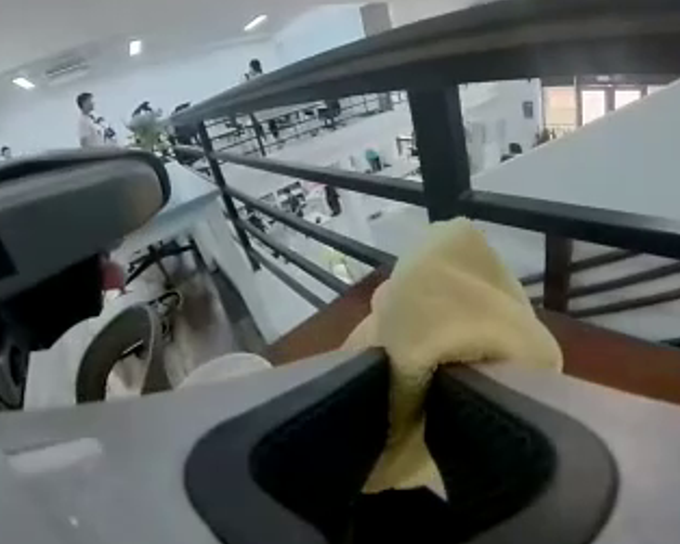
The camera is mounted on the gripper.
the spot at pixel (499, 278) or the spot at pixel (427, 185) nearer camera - the spot at pixel (499, 278)
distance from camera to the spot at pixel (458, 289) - 10.9 centimetres
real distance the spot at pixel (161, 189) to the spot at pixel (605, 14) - 30.7 centimetres
